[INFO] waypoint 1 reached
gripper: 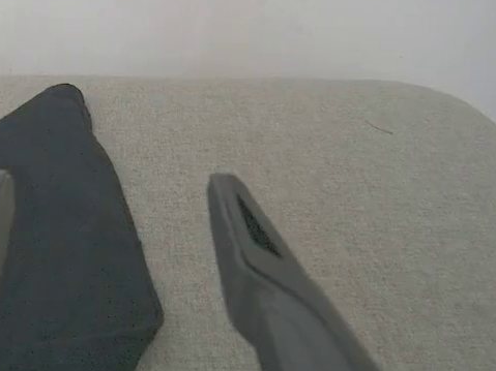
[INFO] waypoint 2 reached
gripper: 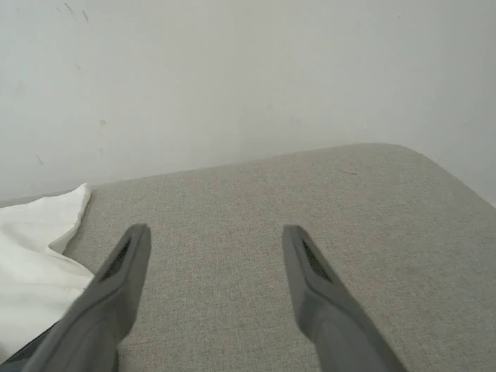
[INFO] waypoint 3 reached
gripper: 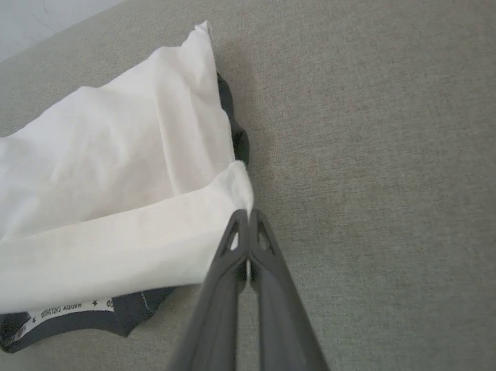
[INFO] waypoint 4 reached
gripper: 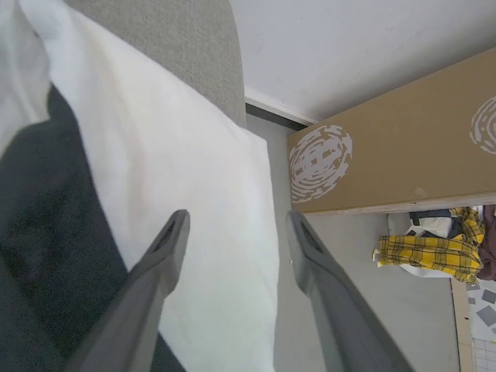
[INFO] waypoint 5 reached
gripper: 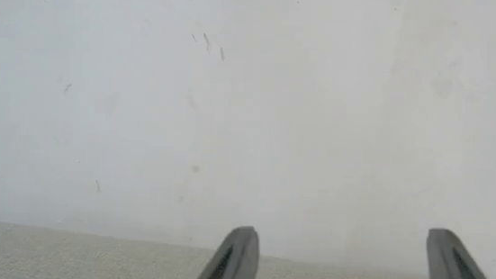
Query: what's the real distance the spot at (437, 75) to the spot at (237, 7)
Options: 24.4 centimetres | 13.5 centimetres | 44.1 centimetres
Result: 24.4 centimetres
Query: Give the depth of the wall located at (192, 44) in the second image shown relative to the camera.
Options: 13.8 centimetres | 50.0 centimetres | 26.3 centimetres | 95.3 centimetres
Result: 50.0 centimetres
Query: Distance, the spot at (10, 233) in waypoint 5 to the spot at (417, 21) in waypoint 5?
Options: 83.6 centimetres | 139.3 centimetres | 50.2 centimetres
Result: 50.2 centimetres
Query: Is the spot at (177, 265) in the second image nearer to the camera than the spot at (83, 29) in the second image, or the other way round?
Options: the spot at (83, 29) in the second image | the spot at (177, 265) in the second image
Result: the spot at (177, 265) in the second image
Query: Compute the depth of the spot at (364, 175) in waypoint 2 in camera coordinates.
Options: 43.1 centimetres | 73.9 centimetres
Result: 43.1 centimetres
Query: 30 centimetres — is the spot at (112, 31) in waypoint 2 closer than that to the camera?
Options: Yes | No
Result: No
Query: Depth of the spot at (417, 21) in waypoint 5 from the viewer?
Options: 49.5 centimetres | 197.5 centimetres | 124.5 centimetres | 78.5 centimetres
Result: 49.5 centimetres
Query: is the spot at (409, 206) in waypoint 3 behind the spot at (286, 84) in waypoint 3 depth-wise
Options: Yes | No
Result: No
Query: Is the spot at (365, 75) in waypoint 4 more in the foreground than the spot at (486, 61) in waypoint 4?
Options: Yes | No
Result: No
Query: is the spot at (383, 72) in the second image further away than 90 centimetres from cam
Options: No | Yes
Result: No
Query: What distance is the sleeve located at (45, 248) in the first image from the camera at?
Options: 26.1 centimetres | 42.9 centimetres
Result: 26.1 centimetres
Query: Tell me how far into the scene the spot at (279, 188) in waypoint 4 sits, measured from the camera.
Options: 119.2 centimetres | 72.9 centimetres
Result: 72.9 centimetres
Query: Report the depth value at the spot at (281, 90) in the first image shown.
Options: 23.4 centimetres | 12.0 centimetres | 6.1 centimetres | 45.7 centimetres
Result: 45.7 centimetres
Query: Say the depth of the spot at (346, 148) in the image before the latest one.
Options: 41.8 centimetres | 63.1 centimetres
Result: 63.1 centimetres
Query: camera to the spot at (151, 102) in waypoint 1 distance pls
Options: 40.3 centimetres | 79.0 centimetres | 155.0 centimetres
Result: 40.3 centimetres
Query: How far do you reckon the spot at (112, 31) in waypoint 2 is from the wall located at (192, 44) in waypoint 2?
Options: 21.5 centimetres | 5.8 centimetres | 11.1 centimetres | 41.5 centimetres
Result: 11.1 centimetres
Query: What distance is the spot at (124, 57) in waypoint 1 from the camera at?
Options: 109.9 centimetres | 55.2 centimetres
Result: 55.2 centimetres
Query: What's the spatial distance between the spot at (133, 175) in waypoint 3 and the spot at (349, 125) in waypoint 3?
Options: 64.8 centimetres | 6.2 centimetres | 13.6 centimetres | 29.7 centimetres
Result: 13.6 centimetres
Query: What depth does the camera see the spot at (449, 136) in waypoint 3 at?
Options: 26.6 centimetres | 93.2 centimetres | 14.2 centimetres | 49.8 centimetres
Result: 14.2 centimetres
